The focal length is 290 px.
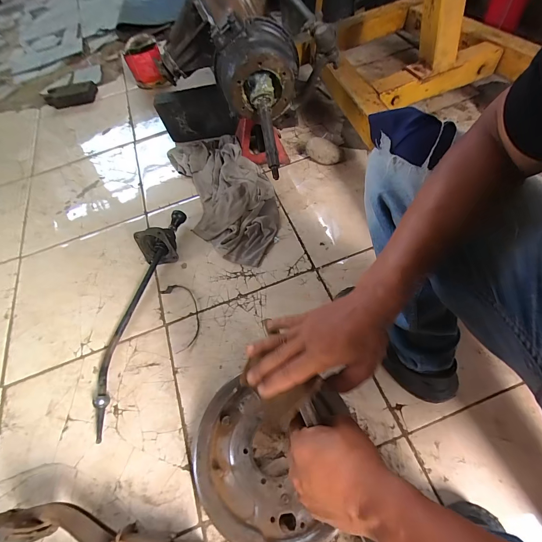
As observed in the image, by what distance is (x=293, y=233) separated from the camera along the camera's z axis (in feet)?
2.708

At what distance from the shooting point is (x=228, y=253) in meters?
0.808

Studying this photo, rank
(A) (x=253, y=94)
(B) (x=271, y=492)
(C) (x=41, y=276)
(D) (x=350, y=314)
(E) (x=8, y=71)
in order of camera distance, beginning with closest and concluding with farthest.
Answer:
(D) (x=350, y=314), (B) (x=271, y=492), (A) (x=253, y=94), (C) (x=41, y=276), (E) (x=8, y=71)

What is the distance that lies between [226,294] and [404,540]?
1.944ft

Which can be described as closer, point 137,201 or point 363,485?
point 363,485

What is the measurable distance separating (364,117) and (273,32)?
1.013ft

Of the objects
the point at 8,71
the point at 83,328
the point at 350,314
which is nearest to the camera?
the point at 350,314

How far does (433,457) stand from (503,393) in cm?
18.5

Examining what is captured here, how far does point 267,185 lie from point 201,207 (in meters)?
0.212

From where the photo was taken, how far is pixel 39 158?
1.070m

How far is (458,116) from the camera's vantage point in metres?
0.925

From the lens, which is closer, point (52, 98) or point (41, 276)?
point (41, 276)

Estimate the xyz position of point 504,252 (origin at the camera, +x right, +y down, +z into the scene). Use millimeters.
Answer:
(261, -21, 329)

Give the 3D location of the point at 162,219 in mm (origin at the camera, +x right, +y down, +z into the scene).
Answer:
(-331, -159, 899)

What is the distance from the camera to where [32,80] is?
1.349m

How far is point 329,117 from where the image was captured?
104.2cm

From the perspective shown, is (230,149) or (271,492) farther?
(230,149)

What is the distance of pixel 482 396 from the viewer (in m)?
0.570

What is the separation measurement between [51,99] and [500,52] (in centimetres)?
155.7

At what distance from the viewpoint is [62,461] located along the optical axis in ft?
1.927

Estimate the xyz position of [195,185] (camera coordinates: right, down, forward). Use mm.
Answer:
(-241, -274, 943)

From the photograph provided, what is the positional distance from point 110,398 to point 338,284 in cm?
58.0

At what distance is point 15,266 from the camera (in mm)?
823
